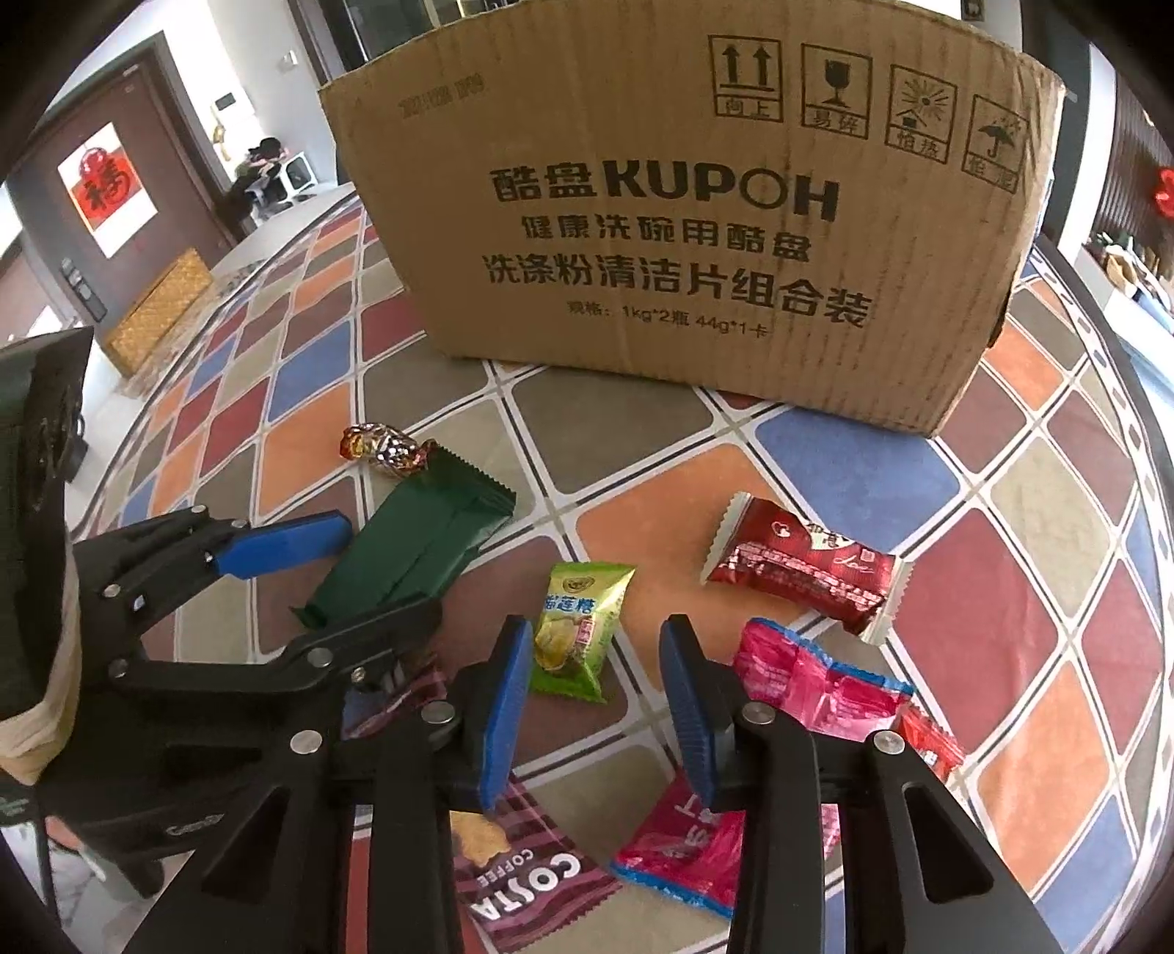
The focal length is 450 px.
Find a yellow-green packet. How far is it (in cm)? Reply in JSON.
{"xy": [580, 614], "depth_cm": 12.3}
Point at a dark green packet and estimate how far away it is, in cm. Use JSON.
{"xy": [430, 528], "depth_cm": 15.2}
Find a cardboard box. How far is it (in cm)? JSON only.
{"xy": [784, 200], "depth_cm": 9.1}
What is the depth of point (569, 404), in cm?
18.3
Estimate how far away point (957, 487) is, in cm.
13.3
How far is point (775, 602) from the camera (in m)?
0.13
